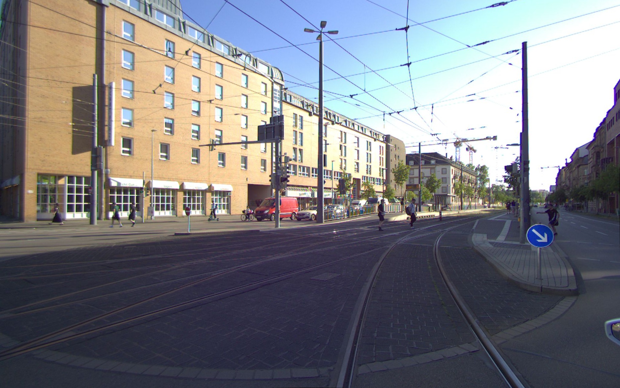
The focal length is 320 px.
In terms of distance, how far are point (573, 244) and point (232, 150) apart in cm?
3741

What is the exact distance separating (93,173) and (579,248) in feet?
102

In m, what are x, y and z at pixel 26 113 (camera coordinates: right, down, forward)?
(-22.81, -6.37, 25.34)

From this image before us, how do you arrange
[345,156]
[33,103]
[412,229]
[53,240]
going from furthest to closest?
[345,156], [33,103], [412,229], [53,240]

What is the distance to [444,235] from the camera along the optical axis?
606 inches

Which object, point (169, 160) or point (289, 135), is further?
point (289, 135)

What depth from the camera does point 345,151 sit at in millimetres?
68646

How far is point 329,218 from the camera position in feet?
84.6

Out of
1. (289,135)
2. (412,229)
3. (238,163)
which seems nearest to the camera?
(412,229)

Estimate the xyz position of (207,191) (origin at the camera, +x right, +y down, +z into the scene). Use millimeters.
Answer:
(-12969, -589, 39291)

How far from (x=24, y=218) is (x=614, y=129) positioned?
78979 mm

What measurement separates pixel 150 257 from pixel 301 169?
4979 cm

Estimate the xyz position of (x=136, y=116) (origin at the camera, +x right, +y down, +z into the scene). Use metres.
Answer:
(-17.86, -7.83, 32.35)

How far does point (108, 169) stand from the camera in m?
30.1

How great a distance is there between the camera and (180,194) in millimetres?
36299

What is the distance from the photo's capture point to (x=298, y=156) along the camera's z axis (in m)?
57.8

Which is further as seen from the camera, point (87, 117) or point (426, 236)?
point (87, 117)

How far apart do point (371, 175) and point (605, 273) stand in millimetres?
72809

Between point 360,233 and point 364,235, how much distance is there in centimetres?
108

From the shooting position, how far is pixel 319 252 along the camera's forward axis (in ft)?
32.5

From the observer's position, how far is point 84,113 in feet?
94.0

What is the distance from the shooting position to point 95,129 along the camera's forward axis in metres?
29.4
